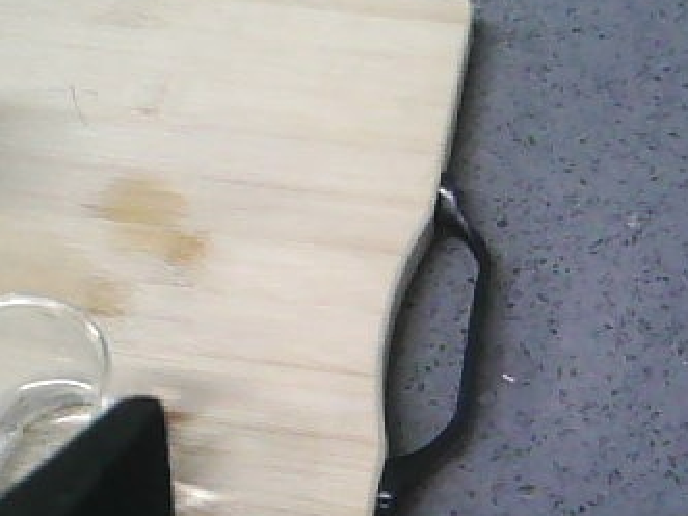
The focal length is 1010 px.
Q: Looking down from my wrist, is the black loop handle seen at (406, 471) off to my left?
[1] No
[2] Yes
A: 2
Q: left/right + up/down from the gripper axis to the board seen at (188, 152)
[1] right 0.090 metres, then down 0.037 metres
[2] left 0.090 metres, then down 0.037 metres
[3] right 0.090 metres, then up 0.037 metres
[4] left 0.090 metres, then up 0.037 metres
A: 2
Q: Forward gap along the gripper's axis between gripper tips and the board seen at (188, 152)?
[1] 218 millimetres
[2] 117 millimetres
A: 1
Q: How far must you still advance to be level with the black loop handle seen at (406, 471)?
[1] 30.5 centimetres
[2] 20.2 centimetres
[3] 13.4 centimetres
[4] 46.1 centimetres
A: 3
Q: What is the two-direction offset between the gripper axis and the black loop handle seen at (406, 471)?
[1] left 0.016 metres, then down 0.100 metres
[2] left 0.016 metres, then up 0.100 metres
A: 1
